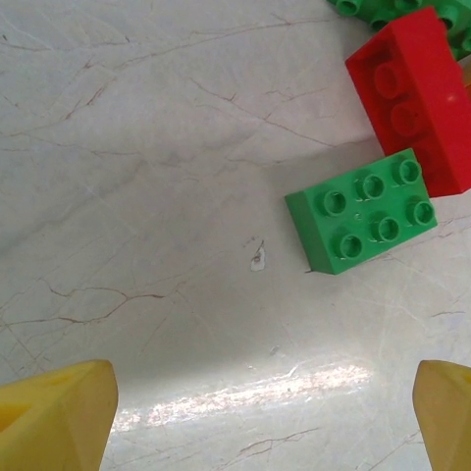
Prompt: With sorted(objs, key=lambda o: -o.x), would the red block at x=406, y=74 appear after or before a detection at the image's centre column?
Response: before

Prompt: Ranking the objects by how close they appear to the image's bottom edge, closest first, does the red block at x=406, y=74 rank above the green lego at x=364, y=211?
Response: no

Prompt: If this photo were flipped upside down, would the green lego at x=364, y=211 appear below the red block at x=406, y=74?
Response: no

